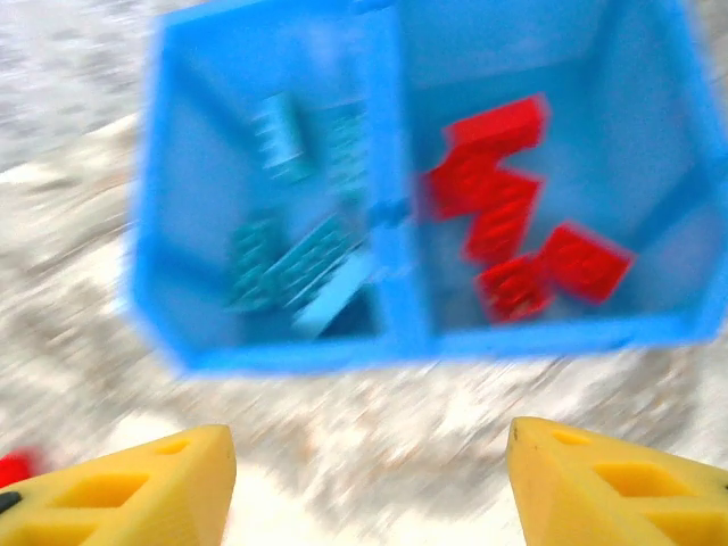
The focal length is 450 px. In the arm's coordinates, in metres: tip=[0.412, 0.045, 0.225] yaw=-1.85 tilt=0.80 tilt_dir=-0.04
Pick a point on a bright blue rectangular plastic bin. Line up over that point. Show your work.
Bright blue rectangular plastic bin: at (341, 353)
Going straight down, the gripper lands at: (449, 427)
Gap right in the image ≈ -0.055 m
Gap up in the image ≈ 0.043 m
Image right, in the arm's axes = (cos(yaw), sin(yaw)) = (cos(-1.85), sin(-1.85)) = (-0.276, -0.961)
Image up, in the arm's axes = (-sin(yaw), cos(yaw)) = (0.961, -0.276)
Move = gap right * image right + gap up * image up = -0.055 * (-0.276, -0.961) + 0.043 * (0.961, -0.276) = (0.057, 0.041) m
New position = tip + move = (0.412, 0.045) + (0.057, 0.041) = (0.469, 0.086) m
Distance to move = sqrt(0.057^2 + 0.041^2) = 0.070 m
Lined up already (within 0.02 m)? 0.070 >= 0.02, so no
